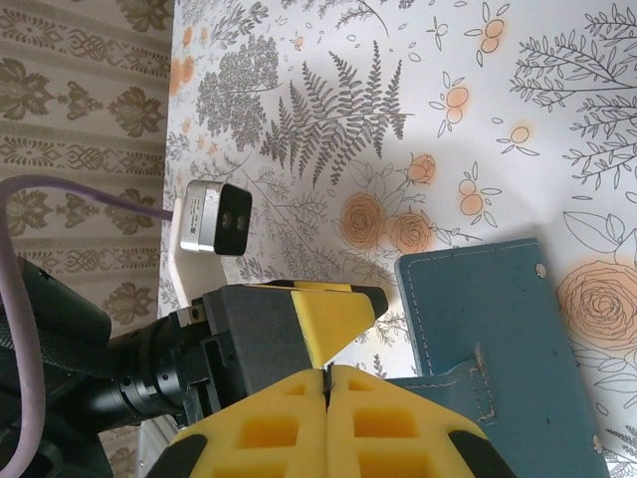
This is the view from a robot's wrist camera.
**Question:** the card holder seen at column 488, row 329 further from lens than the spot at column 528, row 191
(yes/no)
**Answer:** no

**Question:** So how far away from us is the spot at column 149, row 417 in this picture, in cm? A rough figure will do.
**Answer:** about 23 cm

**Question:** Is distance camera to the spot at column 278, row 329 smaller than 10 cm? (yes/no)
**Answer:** no

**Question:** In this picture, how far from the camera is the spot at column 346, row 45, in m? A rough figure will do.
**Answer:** about 0.28 m

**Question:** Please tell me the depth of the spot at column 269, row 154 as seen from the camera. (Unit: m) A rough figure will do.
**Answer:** about 0.35 m

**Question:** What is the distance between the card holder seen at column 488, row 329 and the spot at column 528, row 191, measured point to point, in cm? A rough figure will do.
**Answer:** about 8 cm

